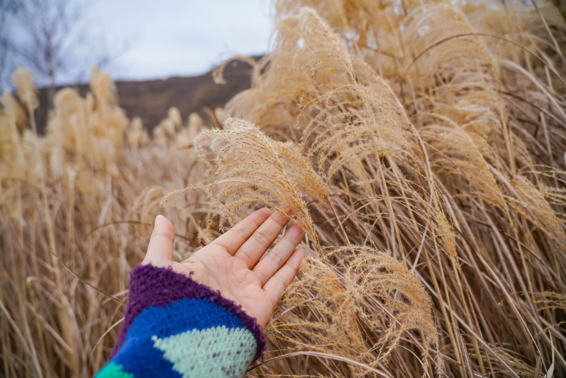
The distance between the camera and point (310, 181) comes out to 0.351 metres.
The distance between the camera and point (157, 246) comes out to 0.350 metres.
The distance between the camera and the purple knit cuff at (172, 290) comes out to 0.320 metres.
